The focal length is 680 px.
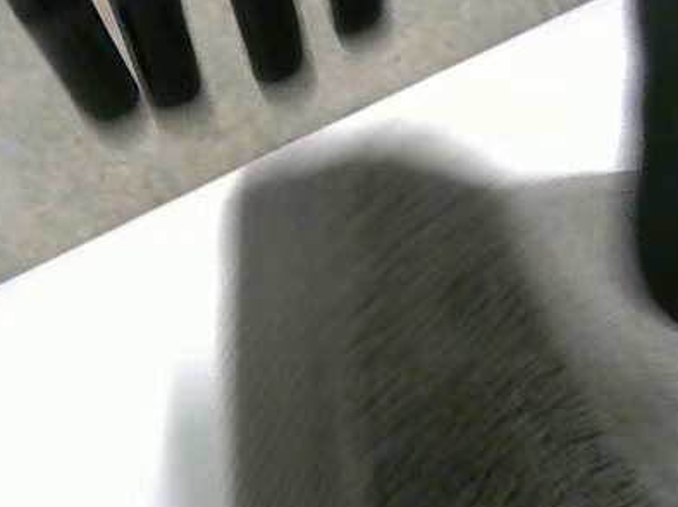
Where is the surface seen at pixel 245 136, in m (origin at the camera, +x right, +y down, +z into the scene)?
(-0.069, -0.086, 0.493)

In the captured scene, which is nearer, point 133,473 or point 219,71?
point 133,473

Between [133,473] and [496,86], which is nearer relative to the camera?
[133,473]

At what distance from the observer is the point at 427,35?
19.57 inches

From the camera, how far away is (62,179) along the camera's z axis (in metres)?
0.476

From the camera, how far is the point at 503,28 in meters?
0.507

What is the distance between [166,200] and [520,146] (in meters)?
0.282

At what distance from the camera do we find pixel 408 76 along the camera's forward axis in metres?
0.504

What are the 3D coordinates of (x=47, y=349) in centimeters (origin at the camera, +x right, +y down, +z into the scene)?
(-14.5, 4.8, 33.9)

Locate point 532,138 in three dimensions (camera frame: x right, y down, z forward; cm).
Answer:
(9.0, -5.4, 31.1)

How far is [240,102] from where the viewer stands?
0.484 meters

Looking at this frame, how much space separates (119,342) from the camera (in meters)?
0.309

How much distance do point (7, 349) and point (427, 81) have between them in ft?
1.075

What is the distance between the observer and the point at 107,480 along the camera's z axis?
221mm

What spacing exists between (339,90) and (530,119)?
197 millimetres

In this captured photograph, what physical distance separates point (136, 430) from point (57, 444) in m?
0.038

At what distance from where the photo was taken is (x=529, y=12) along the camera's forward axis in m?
0.508

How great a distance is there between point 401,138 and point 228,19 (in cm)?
16.0

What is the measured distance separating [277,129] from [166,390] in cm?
28.3

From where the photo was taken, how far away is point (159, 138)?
1.576 feet
